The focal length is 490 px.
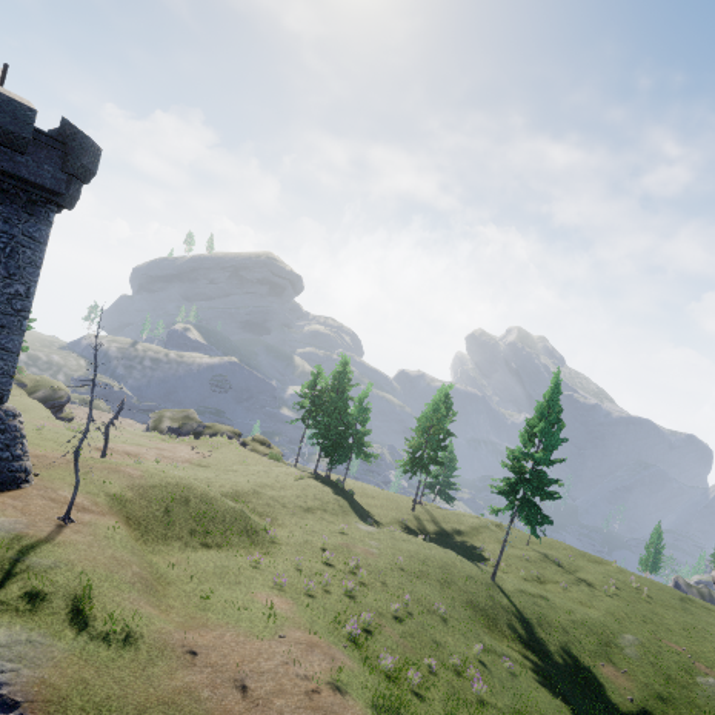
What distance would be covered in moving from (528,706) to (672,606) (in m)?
26.2

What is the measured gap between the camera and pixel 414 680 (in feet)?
58.3

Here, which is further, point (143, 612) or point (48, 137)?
point (48, 137)

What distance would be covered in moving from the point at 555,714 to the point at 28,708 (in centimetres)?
2076

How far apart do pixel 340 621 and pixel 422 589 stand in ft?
30.7

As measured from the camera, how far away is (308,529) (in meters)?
31.7

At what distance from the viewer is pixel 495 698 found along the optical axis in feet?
63.7

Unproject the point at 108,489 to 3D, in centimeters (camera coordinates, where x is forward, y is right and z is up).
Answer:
(2486, -1199, -659)

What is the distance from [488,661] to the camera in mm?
22426

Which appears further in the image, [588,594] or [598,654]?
[588,594]

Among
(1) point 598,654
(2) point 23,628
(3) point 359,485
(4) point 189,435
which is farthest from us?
(4) point 189,435

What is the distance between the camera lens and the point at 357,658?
692 inches

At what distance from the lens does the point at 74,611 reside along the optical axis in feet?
49.5

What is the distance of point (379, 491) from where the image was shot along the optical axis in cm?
5560

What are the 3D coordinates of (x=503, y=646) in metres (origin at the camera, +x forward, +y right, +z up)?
(25.83, 8.19, -16.14)

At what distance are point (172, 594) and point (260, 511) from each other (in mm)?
14437

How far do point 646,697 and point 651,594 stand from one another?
17.4 metres

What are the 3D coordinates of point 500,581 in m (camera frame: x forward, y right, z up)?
(33.47, 10.32, -16.15)

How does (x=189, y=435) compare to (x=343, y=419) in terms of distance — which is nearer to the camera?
(x=343, y=419)

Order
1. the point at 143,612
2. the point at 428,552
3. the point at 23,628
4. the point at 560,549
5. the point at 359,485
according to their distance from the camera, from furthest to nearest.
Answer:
the point at 359,485 > the point at 560,549 > the point at 428,552 > the point at 143,612 > the point at 23,628

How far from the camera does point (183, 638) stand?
1534 cm

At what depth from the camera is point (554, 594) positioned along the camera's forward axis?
35929 mm

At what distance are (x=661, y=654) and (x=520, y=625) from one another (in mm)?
10351
